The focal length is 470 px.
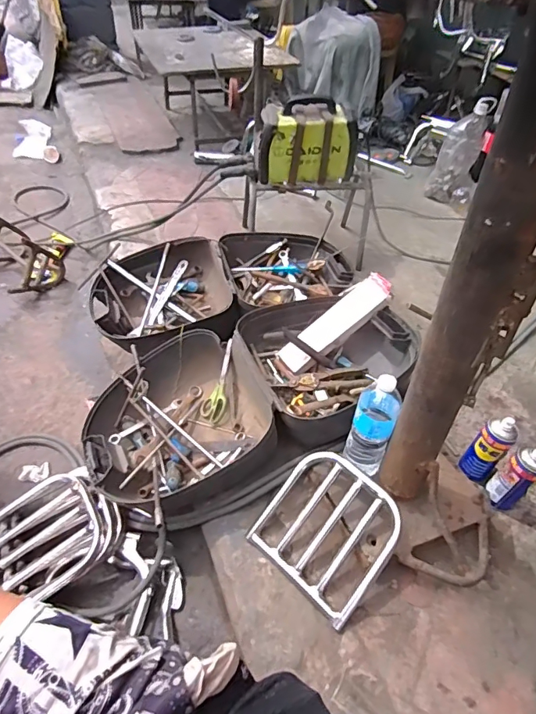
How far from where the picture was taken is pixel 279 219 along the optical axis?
1811mm

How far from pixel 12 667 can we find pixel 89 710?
8.2cm

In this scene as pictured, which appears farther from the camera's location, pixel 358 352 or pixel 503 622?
pixel 358 352

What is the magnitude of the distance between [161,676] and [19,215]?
2040 mm

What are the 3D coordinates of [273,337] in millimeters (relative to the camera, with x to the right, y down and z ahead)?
(13, -51, 1230)

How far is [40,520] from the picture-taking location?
100.7 centimetres

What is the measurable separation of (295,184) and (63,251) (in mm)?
959

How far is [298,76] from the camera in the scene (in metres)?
2.39

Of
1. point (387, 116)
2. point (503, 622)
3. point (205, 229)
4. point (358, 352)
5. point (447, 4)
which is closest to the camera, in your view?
point (503, 622)

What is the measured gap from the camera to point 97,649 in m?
0.47

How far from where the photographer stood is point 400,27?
2332 mm

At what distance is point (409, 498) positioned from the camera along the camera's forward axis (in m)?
0.92

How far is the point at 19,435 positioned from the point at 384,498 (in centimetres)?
96.5

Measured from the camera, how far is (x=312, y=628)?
0.83 m

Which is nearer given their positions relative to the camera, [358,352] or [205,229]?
[358,352]

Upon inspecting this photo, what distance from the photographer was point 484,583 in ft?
2.93

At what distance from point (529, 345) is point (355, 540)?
882 mm

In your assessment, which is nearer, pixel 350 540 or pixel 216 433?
pixel 350 540

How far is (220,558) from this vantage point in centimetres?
92.3

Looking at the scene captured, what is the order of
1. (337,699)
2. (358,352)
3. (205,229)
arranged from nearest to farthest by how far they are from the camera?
(337,699)
(358,352)
(205,229)

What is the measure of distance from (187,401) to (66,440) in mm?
384

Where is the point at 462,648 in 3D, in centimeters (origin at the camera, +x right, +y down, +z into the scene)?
(33.9, 50.7, 80.9)

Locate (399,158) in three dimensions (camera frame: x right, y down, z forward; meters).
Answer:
(0.662, -0.997, 2.343)
